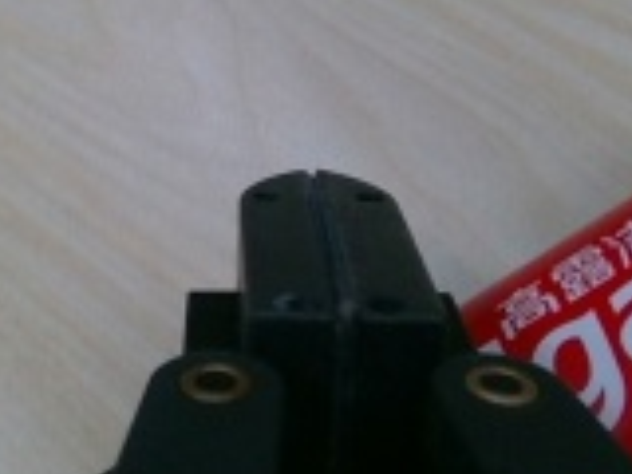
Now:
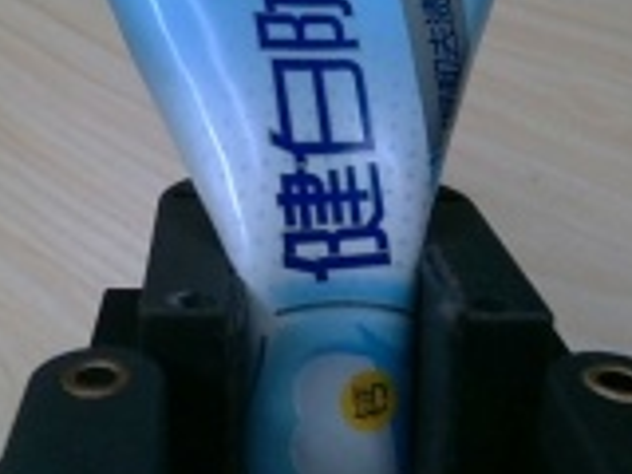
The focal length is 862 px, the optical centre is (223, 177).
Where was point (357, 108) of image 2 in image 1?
out of view
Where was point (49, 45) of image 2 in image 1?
out of view
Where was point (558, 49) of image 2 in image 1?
out of view
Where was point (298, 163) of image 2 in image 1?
out of view
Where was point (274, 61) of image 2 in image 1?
out of view
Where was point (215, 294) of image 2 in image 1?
on the gripper
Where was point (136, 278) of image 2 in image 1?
out of view
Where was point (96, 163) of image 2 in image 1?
out of view
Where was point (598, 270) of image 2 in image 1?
out of view
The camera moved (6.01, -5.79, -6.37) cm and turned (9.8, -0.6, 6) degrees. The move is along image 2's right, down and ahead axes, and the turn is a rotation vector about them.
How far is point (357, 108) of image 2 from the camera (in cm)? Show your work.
Same point in image 1: out of view, so can't triangulate
Estimated depth ≈ 8.7 cm
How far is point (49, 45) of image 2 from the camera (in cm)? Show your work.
Same point in image 1: out of view, so can't triangulate
Estimated depth ≈ 31.8 cm
